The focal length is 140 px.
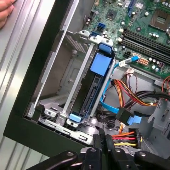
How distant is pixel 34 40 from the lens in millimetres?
372

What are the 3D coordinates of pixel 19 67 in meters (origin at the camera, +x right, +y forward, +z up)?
(-0.171, 0.379, 0.046)

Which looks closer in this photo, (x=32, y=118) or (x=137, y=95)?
(x=32, y=118)

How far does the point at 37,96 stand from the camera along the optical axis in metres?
0.20

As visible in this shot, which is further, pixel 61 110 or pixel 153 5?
pixel 153 5

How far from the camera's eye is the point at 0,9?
349mm

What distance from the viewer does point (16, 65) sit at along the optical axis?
38.0cm

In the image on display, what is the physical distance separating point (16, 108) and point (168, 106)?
10.71 inches

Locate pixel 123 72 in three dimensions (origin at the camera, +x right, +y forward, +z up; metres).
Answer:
(0.092, 0.333, 0.030)

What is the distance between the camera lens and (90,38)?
19.5 centimetres

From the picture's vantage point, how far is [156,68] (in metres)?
0.30

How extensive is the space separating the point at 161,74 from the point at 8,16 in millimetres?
410

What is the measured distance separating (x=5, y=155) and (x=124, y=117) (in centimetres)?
38.9

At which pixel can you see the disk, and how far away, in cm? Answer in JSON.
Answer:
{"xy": [93, 89], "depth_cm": 19.8}

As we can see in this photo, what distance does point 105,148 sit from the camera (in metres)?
0.13

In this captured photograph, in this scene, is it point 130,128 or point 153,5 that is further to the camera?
point 153,5

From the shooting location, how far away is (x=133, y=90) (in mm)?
331

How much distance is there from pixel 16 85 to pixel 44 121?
0.23 meters
